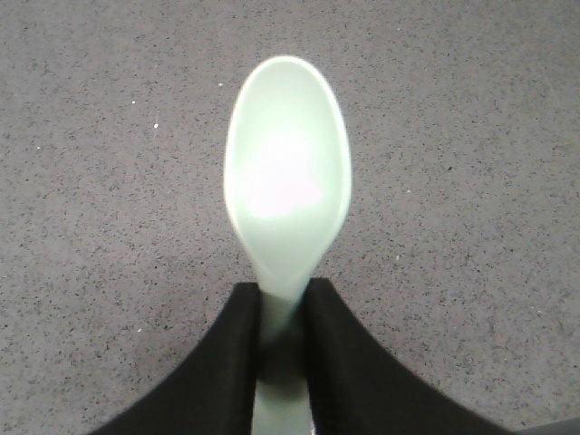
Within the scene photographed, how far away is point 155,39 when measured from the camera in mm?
507

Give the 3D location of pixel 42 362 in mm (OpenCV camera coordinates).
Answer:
(-190, 131, 362)

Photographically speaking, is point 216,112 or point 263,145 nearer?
point 263,145

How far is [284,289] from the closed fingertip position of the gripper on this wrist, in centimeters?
1.3

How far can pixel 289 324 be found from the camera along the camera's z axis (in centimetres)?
11.1

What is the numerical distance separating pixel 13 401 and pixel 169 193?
0.21 m

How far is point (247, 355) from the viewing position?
8.5 centimetres

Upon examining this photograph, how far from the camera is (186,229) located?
0.42 meters

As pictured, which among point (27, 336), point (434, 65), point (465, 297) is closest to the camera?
point (27, 336)

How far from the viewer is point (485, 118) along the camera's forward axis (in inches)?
19.37

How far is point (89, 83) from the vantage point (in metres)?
0.47

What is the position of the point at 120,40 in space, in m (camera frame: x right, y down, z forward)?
(-0.178, -0.175, 0.502)

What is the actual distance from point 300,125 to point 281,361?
58 mm

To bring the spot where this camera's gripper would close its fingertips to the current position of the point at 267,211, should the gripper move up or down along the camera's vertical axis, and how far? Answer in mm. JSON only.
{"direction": "up", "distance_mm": 27}

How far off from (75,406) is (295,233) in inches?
12.94

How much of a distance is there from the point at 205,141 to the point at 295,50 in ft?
0.52

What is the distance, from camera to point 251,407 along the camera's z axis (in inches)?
3.71

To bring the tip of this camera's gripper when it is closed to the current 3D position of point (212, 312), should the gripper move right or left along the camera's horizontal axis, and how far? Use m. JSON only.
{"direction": "left", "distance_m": 0.059}

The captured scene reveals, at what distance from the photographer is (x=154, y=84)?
1.578 feet

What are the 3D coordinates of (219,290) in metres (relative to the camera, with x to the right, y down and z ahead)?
(-0.053, 0.081, 0.396)

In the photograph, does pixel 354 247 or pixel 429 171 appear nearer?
pixel 354 247

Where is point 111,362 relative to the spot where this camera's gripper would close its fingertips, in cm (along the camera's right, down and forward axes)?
(-13.7, 10.3, 24.5)

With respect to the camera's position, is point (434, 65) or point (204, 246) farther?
point (434, 65)

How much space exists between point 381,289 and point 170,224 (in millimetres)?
201

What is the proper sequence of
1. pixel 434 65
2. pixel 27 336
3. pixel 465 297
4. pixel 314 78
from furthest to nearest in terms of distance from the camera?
pixel 434 65, pixel 465 297, pixel 27 336, pixel 314 78

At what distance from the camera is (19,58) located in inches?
18.98

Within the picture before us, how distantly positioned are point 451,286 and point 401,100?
207 millimetres
